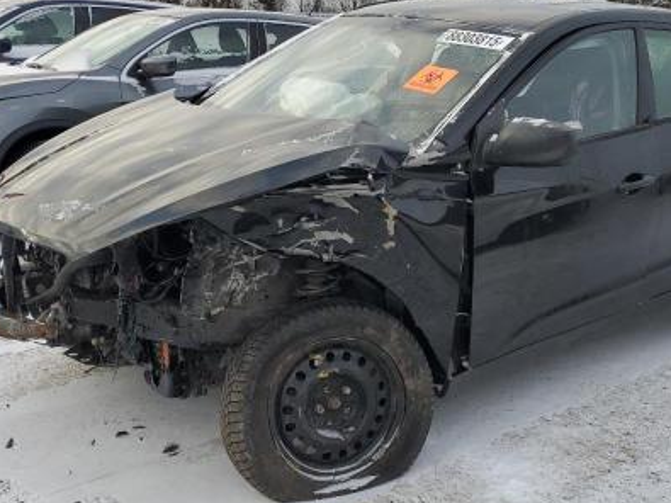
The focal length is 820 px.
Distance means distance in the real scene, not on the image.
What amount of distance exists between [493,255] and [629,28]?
136 centimetres

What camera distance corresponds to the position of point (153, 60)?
20.9 ft

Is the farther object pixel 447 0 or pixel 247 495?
pixel 447 0

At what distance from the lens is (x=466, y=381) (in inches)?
152

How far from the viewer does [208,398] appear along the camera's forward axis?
3726 millimetres

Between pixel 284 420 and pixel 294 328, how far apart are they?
1.11 feet

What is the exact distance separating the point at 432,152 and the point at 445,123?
6.2 inches

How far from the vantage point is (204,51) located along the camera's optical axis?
6866 millimetres

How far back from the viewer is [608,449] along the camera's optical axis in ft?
10.6

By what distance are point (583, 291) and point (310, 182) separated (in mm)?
1392

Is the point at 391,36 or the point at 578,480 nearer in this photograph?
the point at 578,480

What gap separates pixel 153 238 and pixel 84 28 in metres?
5.84

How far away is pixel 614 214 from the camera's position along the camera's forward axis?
3.38 meters

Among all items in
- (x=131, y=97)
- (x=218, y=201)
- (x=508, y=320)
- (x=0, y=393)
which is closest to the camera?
(x=218, y=201)

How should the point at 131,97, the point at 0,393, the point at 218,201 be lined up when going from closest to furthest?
the point at 218,201 < the point at 0,393 < the point at 131,97

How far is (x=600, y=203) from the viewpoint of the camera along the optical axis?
332cm

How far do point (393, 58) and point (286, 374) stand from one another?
149 cm

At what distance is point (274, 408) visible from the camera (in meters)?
2.76

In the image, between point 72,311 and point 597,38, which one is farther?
point 597,38

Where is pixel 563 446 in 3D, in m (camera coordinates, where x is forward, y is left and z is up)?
(3.28, -0.93, -0.80)

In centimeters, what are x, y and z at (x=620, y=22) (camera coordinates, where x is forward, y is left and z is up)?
(354, -126, 101)

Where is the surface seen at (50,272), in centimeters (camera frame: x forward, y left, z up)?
(316, 105, -8)

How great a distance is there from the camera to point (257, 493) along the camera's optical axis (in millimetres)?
2970
